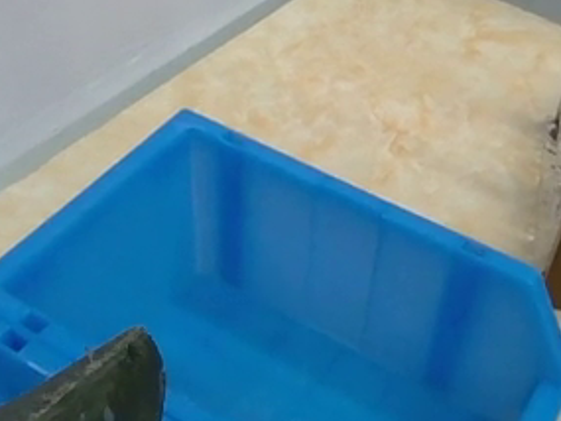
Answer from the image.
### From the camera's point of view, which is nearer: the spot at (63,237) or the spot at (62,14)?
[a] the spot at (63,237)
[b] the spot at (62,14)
[a] the spot at (63,237)

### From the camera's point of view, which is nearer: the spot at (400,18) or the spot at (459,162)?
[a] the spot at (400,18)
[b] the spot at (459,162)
[b] the spot at (459,162)

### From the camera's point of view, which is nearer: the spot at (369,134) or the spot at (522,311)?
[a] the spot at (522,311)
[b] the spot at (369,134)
[a] the spot at (522,311)

